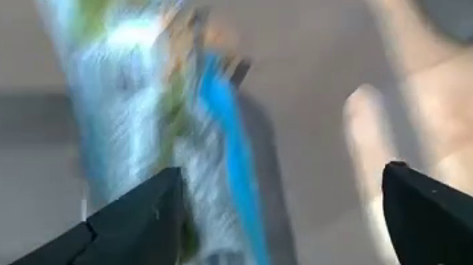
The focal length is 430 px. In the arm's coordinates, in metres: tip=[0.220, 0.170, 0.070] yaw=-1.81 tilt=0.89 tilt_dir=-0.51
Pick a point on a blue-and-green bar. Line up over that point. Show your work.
Blue-and-green bar: pixel (159, 112)
Where the gripper would land: (241, 208)
Gap right in the picture ~ -0.031 m
Gap up in the picture ~ 0.020 m
Picture right, in the arm's axes = (cos(yaw), sin(yaw)) = (cos(-1.81), sin(-1.81)) = (-0.237, -0.972)
Picture up, in the arm's axes = (-sin(yaw), cos(yaw)) = (0.972, -0.237)
Move = gap right * picture right + gap up * picture up = -0.031 * (-0.237, -0.972) + 0.020 * (0.972, -0.237) = (0.027, 0.025) m
New position = tip + move = (0.220, 0.170) + (0.027, 0.025) = (0.247, 0.195) m
Distance to move = sqrt(0.027**2 + 0.025**2) = 0.037 m
Already lined up (within 0.02 m)? 0.037 >= 0.02, so no
